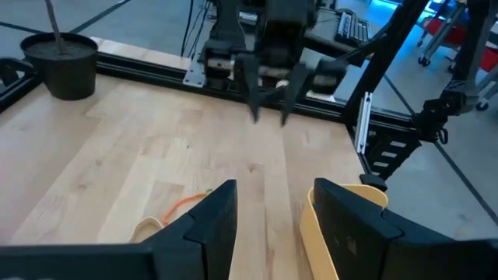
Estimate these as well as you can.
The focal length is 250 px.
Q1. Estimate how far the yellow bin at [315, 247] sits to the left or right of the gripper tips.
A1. 78 mm to the right

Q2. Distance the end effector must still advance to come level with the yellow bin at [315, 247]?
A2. 179 mm

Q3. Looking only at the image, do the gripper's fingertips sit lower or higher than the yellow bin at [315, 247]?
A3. Higher

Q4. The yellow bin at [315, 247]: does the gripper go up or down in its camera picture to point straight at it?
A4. Down

